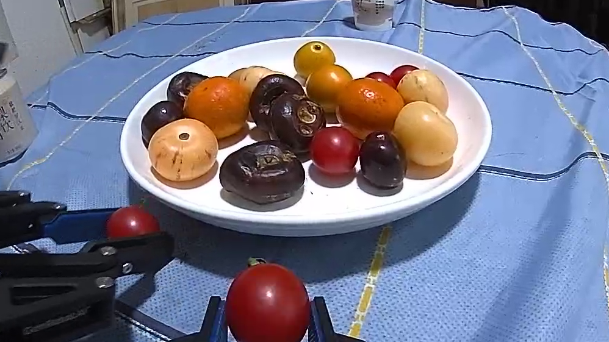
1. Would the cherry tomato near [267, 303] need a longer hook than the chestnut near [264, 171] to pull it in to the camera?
No.
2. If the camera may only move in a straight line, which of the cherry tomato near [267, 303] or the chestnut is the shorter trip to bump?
The cherry tomato.
